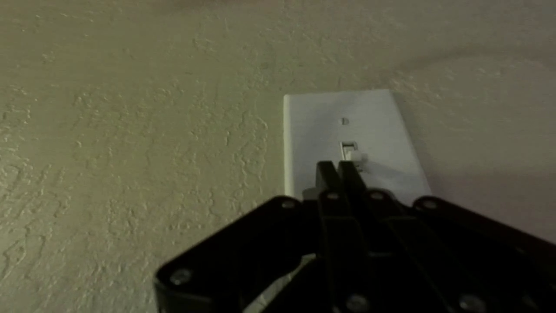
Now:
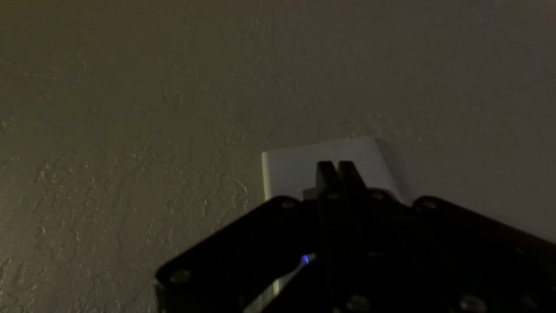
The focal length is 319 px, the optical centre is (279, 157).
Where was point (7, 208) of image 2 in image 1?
[48, 124]
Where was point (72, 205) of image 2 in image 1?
[106, 126]
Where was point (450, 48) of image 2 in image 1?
[478, 19]
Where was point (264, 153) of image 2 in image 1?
[286, 96]
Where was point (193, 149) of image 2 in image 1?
[219, 89]
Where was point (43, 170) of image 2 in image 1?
[81, 96]
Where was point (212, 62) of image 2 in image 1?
[242, 16]
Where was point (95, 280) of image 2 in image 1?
[126, 186]
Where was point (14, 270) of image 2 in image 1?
[54, 173]
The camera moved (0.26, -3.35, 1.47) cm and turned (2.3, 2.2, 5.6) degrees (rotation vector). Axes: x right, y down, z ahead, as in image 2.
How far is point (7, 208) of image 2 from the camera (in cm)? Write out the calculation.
In image 1: (48, 124)
Lens distortion: small
Corrected for the turn = (48, 124) rotated by (-2.3, -2.2, -5.6) degrees = (28, 160)
Disparity in y = 160 - 208 = -48 px
Pixels from centre = 160 - 157 = 3 px
Depth = (focal length · move down - pixels from centre · move ahead) / disparity = (319 · (-3.35) - 3 · 1.47) / (-48) = (-1068.65 - 4.41) / (-48) = -1073.06 / (-48) = 22.4 cm
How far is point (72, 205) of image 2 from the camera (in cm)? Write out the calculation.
In image 1: (106, 126)
Lens distortion: small
Corrected for the turn = (106, 126) rotated by (-2.3, -2.2, -5.6) degrees = (89, 156)
Disparity in y = 156 - 205 = -49 px
Pixels from centre = 156 - 157 = -1 px
Depth = (focal length · move down - pixels from centre · move ahead) / disparity = (319 · (-3.35) - (-1) · 1.47) / (-49) = (-1068.65 - (-1.47)) / (-49) = -1067.18 / (-49) = 21.8 cm
